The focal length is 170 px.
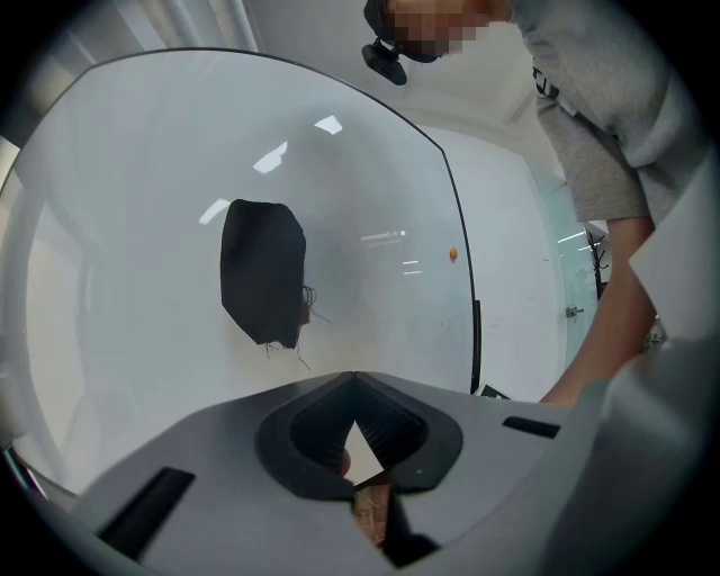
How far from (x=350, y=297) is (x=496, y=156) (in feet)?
6.257

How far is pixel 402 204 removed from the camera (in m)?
0.318

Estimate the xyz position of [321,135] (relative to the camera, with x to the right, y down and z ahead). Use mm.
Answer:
(-67, -267, 233)

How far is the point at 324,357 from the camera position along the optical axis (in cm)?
20.2

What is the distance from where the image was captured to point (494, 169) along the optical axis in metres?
1.011

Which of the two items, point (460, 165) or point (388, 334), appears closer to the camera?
point (388, 334)

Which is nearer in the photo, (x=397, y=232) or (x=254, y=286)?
(x=254, y=286)

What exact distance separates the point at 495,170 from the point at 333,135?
61.68 inches

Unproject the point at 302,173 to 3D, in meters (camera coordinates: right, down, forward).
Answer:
(-0.082, -0.165, 0.209)

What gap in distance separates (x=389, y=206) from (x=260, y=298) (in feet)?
0.891

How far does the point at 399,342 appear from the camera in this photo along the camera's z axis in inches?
10.76

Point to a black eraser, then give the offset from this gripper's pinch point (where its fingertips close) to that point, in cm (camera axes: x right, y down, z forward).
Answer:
(264, 286), offset (-8.6, -5.5, 2.0)

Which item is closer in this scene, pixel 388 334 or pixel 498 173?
pixel 388 334

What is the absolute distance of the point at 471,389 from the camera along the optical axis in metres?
0.433

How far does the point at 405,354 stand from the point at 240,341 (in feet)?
0.814

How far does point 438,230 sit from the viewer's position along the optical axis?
385mm

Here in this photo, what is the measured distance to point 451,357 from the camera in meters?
0.368

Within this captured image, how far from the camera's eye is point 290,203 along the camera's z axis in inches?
7.78
